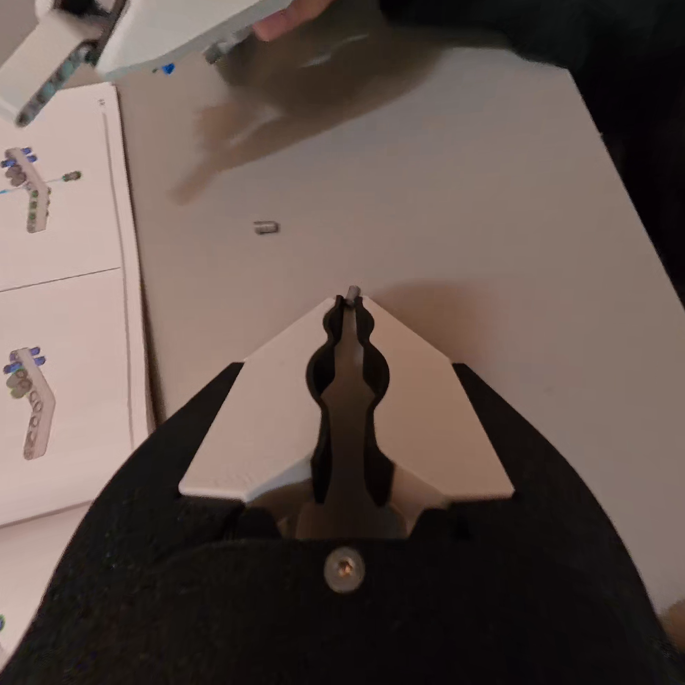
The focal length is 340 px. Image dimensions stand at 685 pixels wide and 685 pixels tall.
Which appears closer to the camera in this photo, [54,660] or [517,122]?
[54,660]

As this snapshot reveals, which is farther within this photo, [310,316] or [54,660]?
[310,316]

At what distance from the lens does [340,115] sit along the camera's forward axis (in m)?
0.17

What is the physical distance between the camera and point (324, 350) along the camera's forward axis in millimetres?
102

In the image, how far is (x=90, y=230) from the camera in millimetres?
156

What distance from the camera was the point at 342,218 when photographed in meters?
0.16

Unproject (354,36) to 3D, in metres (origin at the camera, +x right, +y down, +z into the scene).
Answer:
(0.007, -0.167, 0.183)

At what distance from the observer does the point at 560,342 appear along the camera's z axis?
0.15m

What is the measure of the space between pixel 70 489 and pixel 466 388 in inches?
5.81

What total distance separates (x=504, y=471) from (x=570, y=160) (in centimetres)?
18.1

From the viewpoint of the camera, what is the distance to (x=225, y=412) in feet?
0.27

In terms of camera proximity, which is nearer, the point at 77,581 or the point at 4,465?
the point at 77,581

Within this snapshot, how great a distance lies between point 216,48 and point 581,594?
21.9 cm

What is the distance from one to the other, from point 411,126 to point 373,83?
3.2cm

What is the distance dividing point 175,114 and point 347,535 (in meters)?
0.21

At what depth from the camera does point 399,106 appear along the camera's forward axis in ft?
0.57

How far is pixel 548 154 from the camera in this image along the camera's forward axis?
6.80 inches

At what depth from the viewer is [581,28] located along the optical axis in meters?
0.17

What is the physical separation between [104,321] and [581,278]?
0.22 meters

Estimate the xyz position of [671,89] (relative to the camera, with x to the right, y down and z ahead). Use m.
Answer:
(0.188, -0.145, 0.189)

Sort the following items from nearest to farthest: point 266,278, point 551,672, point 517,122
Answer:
1. point 551,672
2. point 266,278
3. point 517,122

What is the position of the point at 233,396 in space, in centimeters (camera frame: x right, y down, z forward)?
(-2.7, 1.3, 8.6)

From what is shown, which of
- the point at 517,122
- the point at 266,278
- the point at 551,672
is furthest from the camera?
the point at 517,122
